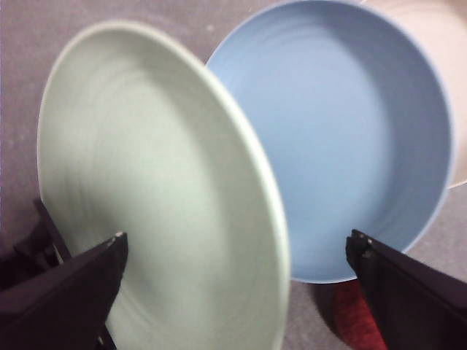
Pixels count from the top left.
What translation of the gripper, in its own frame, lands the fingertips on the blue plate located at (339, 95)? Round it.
7 centimetres right; 4 centimetres up; 13 centimetres forward
